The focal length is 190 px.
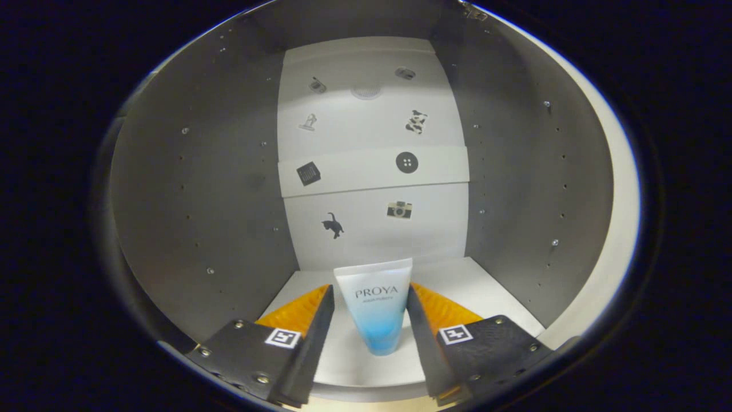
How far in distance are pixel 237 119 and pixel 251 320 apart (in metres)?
0.308

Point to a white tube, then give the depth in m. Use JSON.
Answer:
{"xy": [374, 309], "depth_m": 0.116}

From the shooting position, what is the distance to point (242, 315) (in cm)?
15.4

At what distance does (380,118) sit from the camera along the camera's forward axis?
0.961 ft

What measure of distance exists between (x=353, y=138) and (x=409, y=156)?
104mm

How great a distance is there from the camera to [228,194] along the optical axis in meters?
0.178

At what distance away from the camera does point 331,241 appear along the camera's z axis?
33.8 cm

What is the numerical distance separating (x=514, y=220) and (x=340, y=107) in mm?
349

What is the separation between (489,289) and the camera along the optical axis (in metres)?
0.213

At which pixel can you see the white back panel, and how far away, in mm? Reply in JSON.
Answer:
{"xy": [372, 229], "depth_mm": 332}

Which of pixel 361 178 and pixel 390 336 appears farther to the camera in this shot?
pixel 361 178

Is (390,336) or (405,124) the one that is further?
(405,124)

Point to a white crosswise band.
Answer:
[366,171]

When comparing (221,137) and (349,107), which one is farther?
(349,107)

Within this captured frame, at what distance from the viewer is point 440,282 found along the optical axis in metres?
0.257

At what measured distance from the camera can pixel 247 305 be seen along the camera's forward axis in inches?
6.71

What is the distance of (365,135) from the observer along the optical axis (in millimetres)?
299

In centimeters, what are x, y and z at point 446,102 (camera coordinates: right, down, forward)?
(14.7, -24.6, 28.1)

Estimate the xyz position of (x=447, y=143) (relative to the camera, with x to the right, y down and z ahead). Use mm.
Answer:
(140, -145, 299)

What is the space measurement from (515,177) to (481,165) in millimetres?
88
